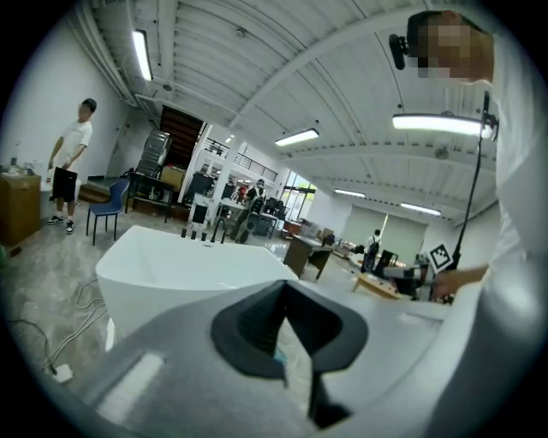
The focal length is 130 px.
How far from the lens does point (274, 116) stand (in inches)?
91.65

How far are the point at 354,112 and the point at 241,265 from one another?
2569 millimetres

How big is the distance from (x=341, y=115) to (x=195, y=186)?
12.478 ft

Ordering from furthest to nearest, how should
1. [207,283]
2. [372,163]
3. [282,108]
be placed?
1. [372,163]
2. [282,108]
3. [207,283]

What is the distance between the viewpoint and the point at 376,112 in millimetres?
1289

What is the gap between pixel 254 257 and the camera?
53.16 inches

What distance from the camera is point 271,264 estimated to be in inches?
52.20

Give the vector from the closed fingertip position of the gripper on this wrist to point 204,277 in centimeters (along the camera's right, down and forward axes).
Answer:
(-50.5, 34.4, 62.5)

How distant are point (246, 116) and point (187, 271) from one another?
3.304m

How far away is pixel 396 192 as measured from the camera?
3.018 meters

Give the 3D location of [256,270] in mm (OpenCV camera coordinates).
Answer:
(-209, 478, 1097)

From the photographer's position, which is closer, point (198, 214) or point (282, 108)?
point (282, 108)

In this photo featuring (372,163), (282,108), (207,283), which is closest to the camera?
(207,283)

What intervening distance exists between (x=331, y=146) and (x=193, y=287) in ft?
11.236

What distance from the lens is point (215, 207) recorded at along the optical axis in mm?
3345

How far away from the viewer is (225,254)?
116.9cm

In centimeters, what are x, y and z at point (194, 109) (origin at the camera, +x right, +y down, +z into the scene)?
(-209.2, -265.1, 228.9)

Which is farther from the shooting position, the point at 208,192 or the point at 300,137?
the point at 208,192

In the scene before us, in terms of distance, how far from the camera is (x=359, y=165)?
9.863ft

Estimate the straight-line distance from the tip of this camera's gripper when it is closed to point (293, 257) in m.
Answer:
2.277

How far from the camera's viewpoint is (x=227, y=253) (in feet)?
3.944

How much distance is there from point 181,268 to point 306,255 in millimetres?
1806

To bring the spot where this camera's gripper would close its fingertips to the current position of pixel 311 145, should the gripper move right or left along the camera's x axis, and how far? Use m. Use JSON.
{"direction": "right", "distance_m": 0.790}

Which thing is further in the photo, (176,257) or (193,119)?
(193,119)

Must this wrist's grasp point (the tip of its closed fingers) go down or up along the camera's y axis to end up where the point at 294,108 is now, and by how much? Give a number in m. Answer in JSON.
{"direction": "up", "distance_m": 2.016}

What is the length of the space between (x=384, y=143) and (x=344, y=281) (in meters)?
3.206

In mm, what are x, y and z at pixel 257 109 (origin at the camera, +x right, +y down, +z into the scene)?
(-469, -2240, 2216)
